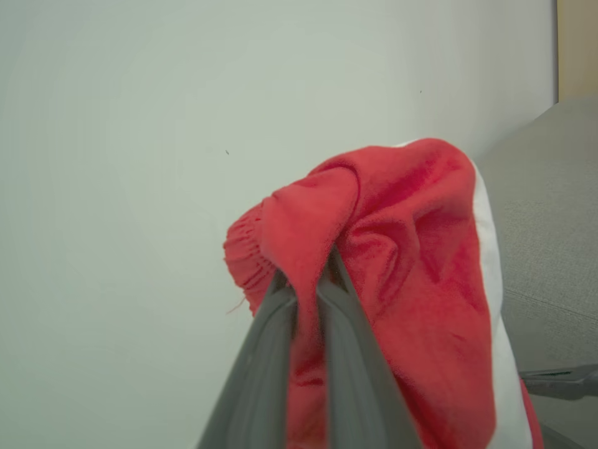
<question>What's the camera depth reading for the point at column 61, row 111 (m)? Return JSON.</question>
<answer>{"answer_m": 0.434}</answer>
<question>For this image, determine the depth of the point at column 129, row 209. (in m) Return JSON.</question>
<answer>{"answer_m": 0.505}</answer>
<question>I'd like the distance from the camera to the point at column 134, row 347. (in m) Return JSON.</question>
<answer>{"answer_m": 0.538}</answer>
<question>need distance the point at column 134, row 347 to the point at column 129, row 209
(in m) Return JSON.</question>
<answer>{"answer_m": 0.251}</answer>
